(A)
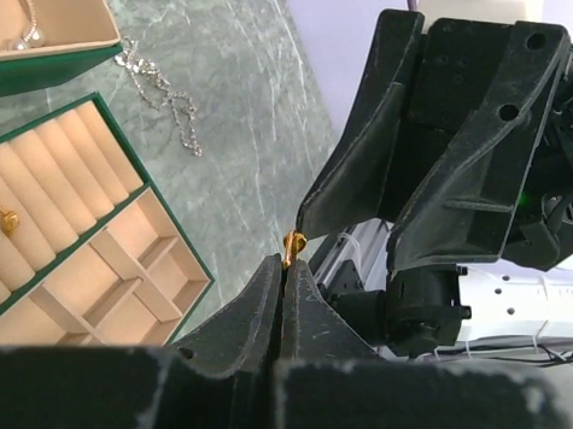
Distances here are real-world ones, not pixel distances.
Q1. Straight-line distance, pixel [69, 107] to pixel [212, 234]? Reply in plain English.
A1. distance from pixel [69, 107] to pixel [212, 234] is roughly 16.0 centimetres

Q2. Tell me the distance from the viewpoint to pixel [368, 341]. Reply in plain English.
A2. The scene depth at pixel [368, 341] is 48.8 centimetres.

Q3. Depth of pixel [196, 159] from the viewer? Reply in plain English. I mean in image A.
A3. In camera coordinates, pixel [196, 159] has a depth of 40.7 centimetres.

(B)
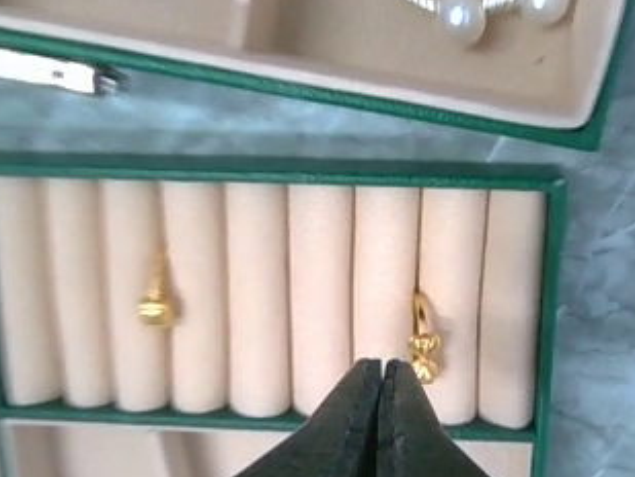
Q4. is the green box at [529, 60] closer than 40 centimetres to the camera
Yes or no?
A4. yes

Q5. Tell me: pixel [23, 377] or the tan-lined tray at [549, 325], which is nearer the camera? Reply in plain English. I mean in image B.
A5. The nearer to the camera, of pixel [23, 377] and the tan-lined tray at [549, 325], is the tan-lined tray at [549, 325].

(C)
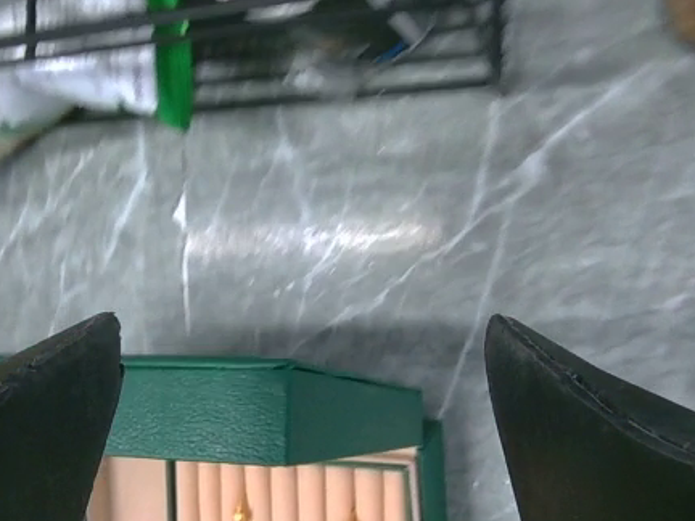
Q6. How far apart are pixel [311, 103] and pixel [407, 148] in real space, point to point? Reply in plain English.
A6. Between pixel [311, 103] and pixel [407, 148], the distance is 7.1 centimetres.

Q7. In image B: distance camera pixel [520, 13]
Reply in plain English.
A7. In camera coordinates, pixel [520, 13] has a depth of 19.2 centimetres.

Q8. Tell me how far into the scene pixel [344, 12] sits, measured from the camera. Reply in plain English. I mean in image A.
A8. From the look of it, pixel [344, 12] is 67.3 centimetres from the camera.

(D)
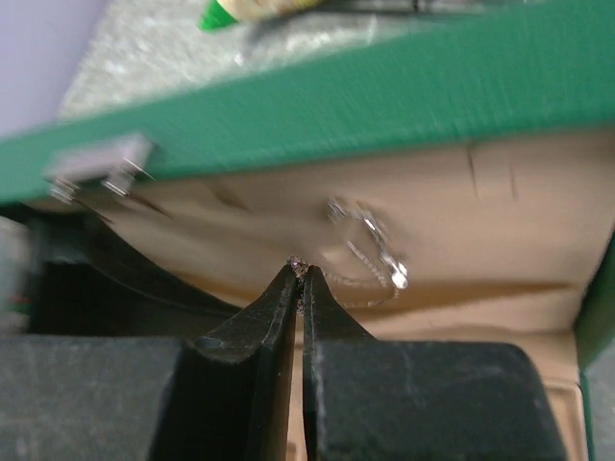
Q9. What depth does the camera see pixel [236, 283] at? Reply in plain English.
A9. Looking through the camera, pixel [236, 283] is about 20.7 centimetres away.

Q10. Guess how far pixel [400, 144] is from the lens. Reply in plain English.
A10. From where the picture was taken, pixel [400, 144] is about 6.0 centimetres away.

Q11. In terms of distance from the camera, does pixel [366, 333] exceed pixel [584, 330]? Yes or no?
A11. no

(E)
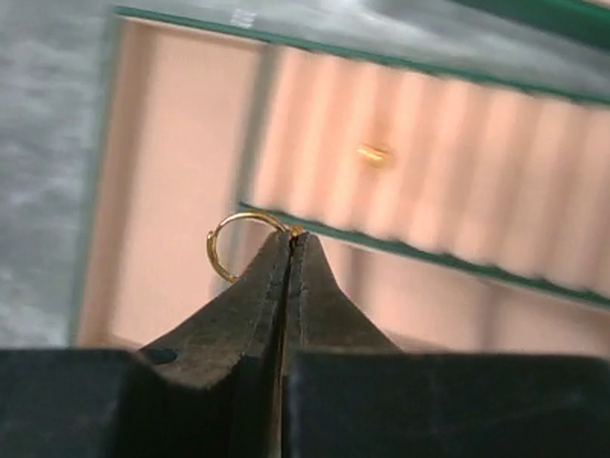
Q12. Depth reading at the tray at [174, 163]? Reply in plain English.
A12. The estimated depth of the tray at [174, 163] from the camera is 25.7 centimetres.

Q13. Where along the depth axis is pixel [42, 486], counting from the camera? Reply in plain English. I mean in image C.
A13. Along the camera's viewing axis, pixel [42, 486] is 10.7 centimetres out.

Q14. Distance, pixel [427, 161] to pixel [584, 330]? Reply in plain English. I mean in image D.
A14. The 3D distance between pixel [427, 161] and pixel [584, 330] comes to 12.0 centimetres.

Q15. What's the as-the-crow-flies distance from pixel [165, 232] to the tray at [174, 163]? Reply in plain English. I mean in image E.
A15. The estimated distance from the tray at [174, 163] to pixel [165, 232] is 3.1 centimetres.

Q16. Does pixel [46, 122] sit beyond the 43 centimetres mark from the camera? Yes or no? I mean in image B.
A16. no

